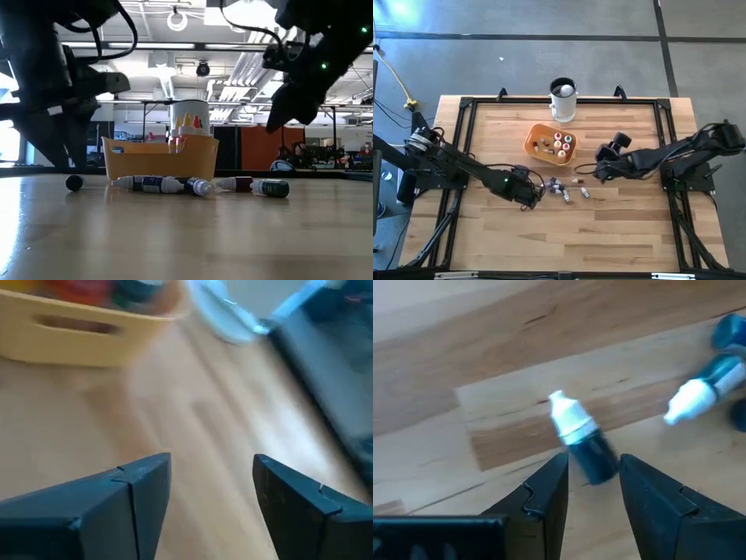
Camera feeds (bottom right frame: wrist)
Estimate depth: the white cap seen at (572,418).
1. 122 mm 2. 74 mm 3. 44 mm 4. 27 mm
1
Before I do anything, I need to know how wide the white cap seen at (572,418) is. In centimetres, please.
1.7 cm
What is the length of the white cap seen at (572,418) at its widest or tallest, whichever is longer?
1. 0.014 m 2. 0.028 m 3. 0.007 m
2
